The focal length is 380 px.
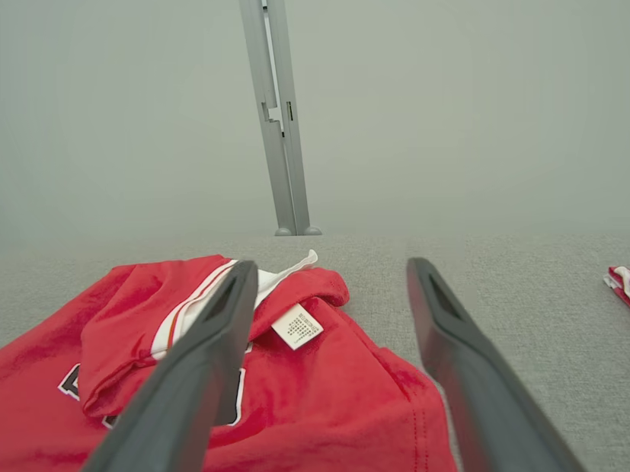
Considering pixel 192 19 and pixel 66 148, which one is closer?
pixel 192 19

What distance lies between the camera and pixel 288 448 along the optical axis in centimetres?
19.1

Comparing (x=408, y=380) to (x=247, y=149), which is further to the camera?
(x=247, y=149)

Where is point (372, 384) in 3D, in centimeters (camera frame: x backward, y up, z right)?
(-21.6, -8.7, 3.4)

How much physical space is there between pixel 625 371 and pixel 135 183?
89.7 centimetres

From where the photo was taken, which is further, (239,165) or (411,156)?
(239,165)

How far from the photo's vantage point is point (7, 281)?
17.97 inches

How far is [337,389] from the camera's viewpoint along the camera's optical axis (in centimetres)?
21.2

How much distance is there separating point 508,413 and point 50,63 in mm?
996

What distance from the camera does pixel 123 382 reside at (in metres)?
0.252

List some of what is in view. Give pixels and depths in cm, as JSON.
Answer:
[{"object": "garment", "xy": [326, 425], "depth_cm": 19.2}]

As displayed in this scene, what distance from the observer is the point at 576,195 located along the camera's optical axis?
0.694 m

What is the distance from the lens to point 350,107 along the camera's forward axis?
0.700m

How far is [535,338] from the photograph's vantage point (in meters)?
0.278

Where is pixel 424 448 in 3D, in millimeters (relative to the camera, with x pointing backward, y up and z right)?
(-185, -107, 55)

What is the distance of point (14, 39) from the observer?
2.491ft

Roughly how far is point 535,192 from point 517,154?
85 millimetres

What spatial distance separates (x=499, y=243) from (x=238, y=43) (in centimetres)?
57.0
